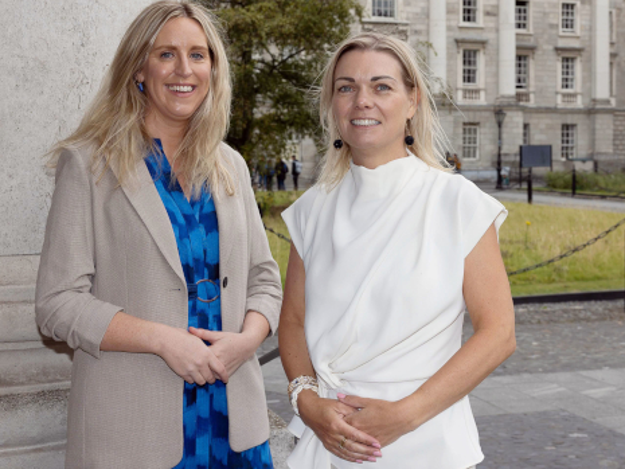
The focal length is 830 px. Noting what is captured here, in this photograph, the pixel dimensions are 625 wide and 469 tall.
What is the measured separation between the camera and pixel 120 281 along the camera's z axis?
7.03ft

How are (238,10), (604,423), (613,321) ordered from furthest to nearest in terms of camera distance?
(238,10), (613,321), (604,423)

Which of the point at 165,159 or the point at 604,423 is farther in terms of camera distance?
the point at 604,423

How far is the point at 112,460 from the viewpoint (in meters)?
2.10

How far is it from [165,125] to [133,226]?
34cm

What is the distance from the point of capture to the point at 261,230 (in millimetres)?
2457

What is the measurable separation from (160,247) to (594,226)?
15.9m

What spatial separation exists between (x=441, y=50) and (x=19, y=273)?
44499 mm

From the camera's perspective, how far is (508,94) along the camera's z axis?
1842 inches

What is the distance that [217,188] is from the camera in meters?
2.28

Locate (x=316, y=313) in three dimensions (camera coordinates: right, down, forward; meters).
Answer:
(0.01, 0.20, 2.07)

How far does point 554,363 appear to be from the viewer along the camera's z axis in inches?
298

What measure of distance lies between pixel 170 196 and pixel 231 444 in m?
0.68

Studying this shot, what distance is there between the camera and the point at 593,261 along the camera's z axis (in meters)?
13.4

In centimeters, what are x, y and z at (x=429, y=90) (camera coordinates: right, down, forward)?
(30, -37, 217)

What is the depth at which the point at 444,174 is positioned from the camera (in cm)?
207

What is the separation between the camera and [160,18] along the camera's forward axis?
219 centimetres

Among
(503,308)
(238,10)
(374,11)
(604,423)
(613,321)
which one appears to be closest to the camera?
(503,308)

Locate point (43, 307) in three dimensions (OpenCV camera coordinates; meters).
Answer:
(-0.68, 0.18, 2.07)

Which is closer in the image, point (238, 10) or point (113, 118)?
point (113, 118)

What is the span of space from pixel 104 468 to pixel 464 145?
45.5m

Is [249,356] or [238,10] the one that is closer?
[249,356]

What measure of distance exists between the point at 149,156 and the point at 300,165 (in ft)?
122
